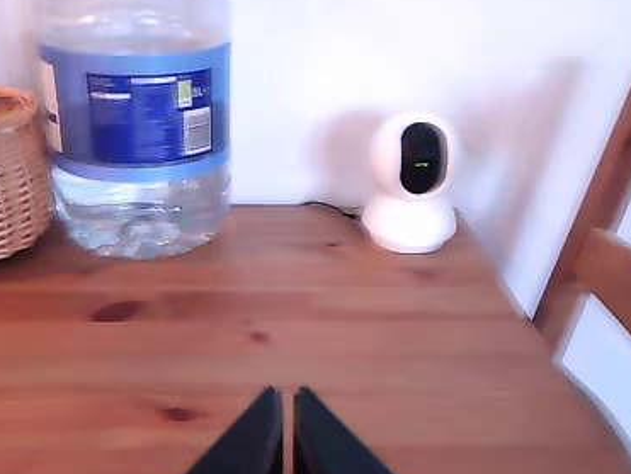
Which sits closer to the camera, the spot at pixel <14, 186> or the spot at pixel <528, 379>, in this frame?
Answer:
The spot at pixel <528, 379>.
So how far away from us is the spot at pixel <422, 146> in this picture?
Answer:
0.645m.
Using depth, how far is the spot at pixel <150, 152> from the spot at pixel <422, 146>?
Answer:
0.223m.
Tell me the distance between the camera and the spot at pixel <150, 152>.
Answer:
0.595m.
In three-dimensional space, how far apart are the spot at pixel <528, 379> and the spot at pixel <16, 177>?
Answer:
0.409m.
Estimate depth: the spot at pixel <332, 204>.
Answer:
0.772m.
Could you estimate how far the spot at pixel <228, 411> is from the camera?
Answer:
0.460m.
